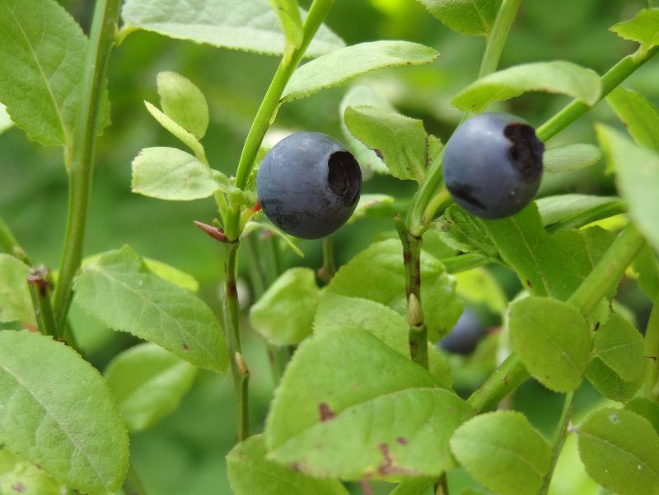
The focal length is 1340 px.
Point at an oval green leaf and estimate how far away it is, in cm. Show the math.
Position in the image: (354, 65)
Edge pixels: (287, 85), (432, 49)
Size in the image = sqrt((432 - 287)**2 + (85 - 49)**2) = 149 px
Actual size ~ 1.1 cm
Distance from the camera = focal length * actual size / size in the image = 1340 * 1.1 / 149 = 9.9 cm
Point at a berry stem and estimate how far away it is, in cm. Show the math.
Position in the image: (236, 341)
Edge pixels: (227, 244), (244, 439)
Size in the image = sqrt((244 - 227)**2 + (439 - 244)**2) = 196 px
Actual size ~ 1.6 cm
Distance from the camera = focal length * actual size / size in the image = 1340 * 1.6 / 196 = 10.9 cm
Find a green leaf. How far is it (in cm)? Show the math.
Position in the image: (381, 438)
Edge pixels: (273, 458), (472, 415)
Size in the image = sqrt((472 - 273)**2 + (458 - 415)**2) = 204 px
Actual size ~ 1.3 cm
Distance from the camera = focal length * actual size / size in the image = 1340 * 1.3 / 204 = 8.5 cm
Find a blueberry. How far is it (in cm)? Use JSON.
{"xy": [309, 185], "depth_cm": 10.3}
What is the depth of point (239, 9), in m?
0.120
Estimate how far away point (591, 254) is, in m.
0.107
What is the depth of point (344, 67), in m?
0.102
